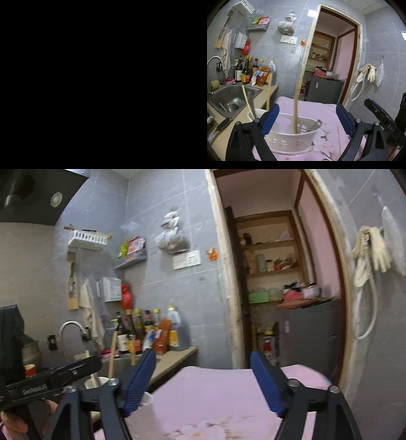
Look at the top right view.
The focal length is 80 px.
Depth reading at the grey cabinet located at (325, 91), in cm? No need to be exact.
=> 132
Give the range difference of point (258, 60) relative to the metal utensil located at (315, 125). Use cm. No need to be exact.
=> 52
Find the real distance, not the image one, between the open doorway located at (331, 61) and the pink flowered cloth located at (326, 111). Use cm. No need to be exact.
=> 184
